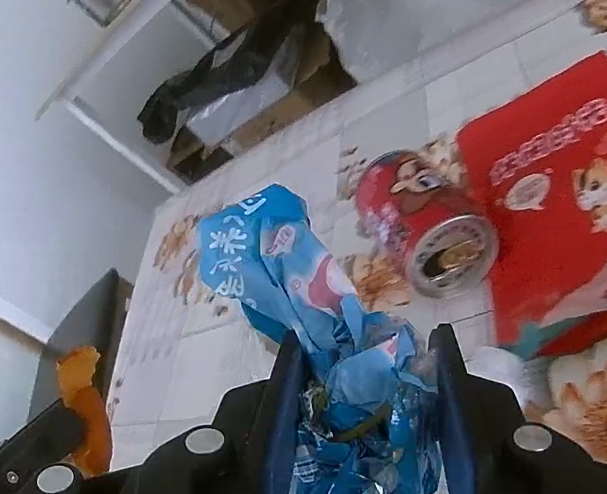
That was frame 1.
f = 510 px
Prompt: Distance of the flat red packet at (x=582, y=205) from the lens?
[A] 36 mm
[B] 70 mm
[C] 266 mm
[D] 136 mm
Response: [C] 266 mm

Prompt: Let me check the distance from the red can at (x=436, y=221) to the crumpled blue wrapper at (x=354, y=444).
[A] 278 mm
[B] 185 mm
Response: [B] 185 mm

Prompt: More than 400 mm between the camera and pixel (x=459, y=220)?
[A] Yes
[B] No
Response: [B] No

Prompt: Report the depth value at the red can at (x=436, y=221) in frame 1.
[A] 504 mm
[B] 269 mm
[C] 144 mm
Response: [B] 269 mm

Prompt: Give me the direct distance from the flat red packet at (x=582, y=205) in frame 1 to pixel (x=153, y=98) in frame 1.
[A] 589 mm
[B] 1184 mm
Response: [B] 1184 mm

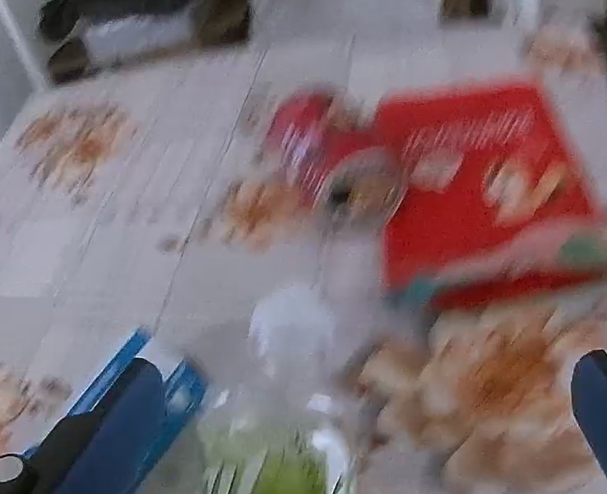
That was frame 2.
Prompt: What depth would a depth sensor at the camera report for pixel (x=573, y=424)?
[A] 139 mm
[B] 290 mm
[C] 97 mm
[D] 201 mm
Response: [D] 201 mm

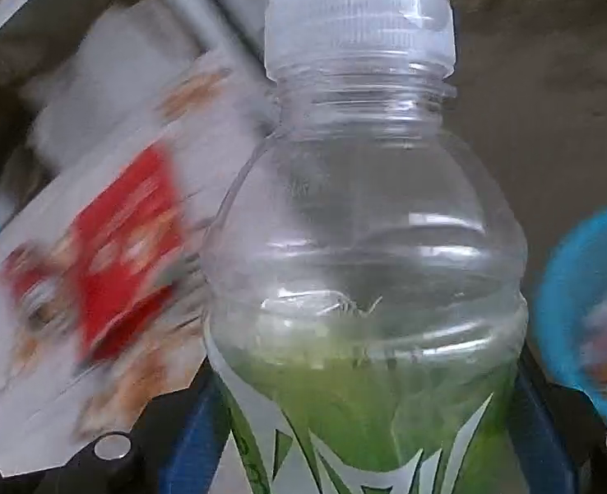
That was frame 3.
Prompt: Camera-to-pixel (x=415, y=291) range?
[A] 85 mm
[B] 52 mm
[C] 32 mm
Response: [A] 85 mm

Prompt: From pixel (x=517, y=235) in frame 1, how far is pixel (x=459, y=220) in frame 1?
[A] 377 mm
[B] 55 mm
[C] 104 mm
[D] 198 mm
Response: [B] 55 mm

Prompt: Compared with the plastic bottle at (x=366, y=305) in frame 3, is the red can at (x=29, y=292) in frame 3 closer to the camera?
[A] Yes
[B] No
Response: [B] No

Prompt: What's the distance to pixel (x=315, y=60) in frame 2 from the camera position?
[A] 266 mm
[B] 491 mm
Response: [B] 491 mm

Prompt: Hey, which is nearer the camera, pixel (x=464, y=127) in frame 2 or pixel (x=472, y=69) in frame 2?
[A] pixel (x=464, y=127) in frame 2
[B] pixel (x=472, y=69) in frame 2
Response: [A] pixel (x=464, y=127) in frame 2

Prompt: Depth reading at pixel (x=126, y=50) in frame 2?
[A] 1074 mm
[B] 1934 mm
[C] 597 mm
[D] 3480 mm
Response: [A] 1074 mm

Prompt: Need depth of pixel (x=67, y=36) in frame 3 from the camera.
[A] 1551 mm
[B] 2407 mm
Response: [A] 1551 mm

